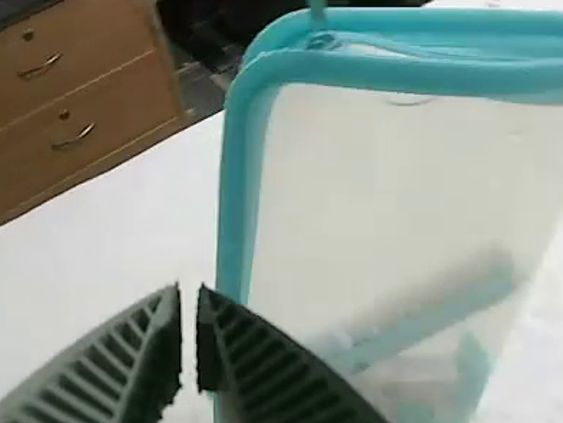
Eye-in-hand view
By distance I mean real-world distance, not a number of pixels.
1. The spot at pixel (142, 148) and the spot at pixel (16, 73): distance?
roughly 0.4 metres
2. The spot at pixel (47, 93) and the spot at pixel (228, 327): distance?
roughly 1.3 metres
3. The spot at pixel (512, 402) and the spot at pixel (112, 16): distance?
roughly 1.1 metres
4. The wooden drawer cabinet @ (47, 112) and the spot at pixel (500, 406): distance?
roughly 1.1 metres
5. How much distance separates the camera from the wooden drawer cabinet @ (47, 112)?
The wooden drawer cabinet @ (47, 112) sits about 1.3 metres away.
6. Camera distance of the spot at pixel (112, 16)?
1.3 metres from the camera.
